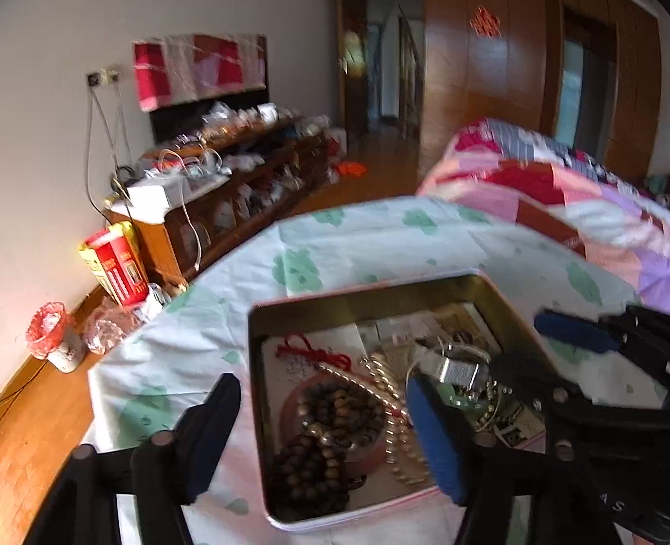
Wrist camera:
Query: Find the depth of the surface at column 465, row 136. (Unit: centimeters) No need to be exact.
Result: 133
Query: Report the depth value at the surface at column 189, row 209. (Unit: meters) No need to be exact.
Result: 1.02
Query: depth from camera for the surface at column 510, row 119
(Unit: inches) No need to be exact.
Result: 88
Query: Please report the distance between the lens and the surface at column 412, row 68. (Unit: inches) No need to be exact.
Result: 138
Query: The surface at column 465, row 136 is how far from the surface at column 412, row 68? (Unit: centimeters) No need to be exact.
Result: 319
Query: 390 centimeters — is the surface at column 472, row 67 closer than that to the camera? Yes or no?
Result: Yes
